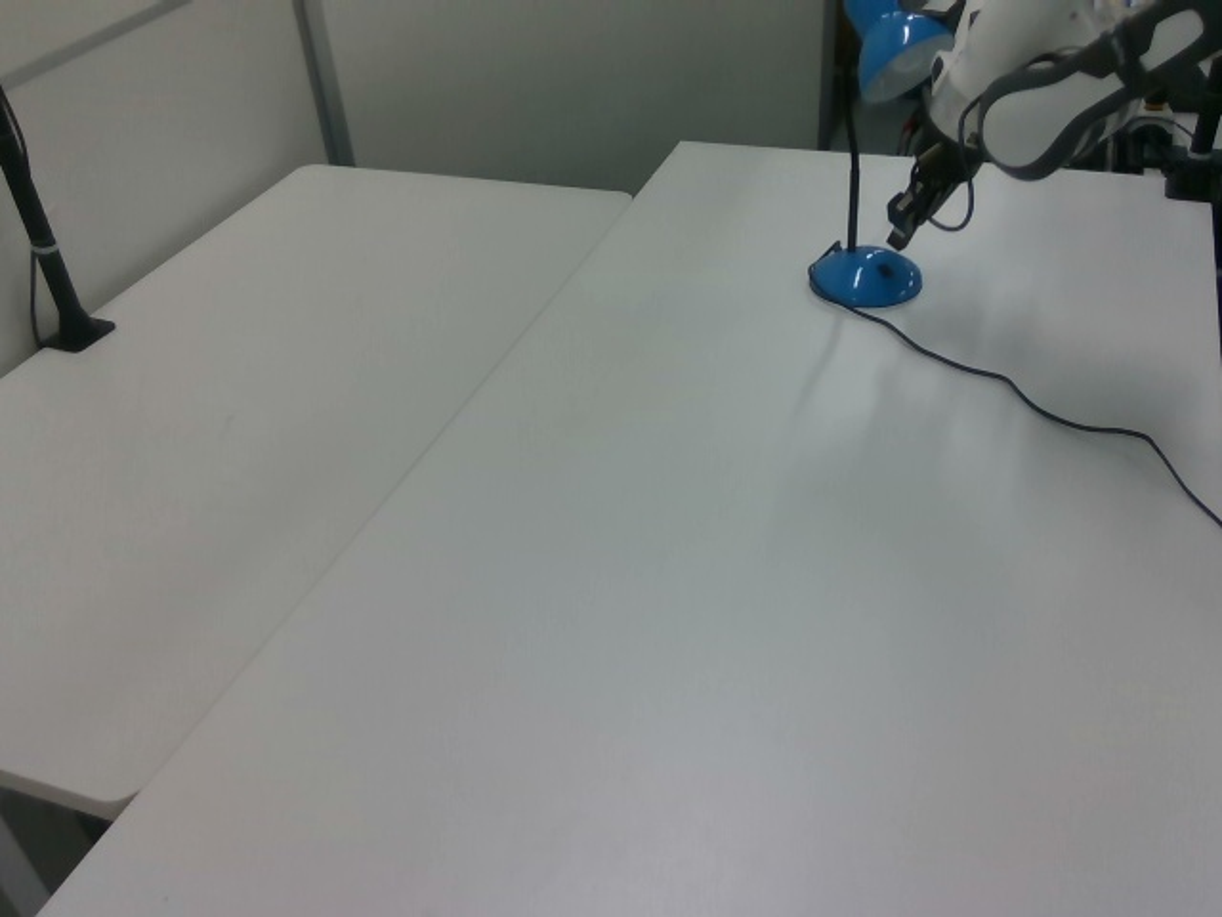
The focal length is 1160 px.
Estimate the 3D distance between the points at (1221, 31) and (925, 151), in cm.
35.6
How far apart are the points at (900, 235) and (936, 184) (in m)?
0.090
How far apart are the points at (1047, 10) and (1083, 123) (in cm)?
13.5
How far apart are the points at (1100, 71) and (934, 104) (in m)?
0.241
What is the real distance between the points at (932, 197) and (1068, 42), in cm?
23.1
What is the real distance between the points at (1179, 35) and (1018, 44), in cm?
18.9
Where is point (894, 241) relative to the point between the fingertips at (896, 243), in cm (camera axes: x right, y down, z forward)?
-0.6, 0.1, -1.5
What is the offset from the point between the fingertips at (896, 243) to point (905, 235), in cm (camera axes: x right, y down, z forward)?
0.5, -0.5, -2.4
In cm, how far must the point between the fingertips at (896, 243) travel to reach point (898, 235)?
2.6
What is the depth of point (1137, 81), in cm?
98.2
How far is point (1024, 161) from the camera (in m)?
1.069
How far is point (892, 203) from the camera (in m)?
1.284
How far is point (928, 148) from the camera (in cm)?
124.5
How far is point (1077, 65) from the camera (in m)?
1.008
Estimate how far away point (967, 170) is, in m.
1.247
